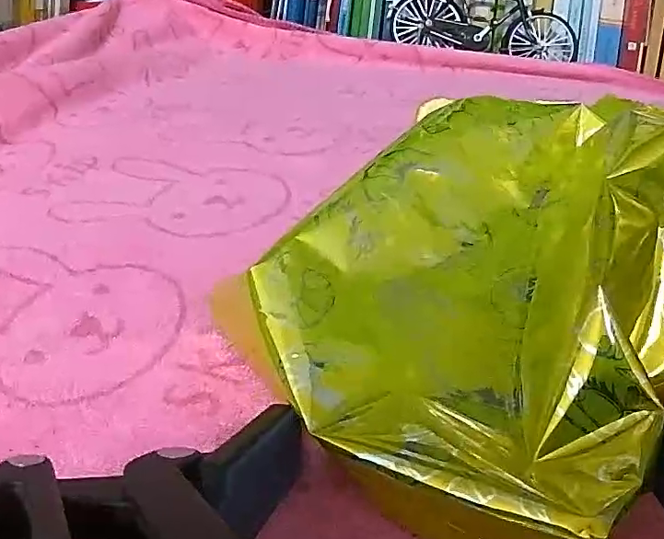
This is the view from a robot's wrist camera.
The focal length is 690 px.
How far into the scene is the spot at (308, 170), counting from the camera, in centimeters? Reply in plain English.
The camera is 33.4 cm from the spot at (308, 170).
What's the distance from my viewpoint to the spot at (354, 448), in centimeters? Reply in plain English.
The spot at (354, 448) sits about 14.7 cm away.
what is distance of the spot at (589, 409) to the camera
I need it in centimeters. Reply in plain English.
Somewhere near 13.5 cm.
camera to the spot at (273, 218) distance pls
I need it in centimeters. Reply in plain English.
28.8 cm.
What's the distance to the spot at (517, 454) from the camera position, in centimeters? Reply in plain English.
The depth is 13.7 cm.
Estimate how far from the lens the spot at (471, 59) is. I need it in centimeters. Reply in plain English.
It's roughly 56.3 cm from the lens.
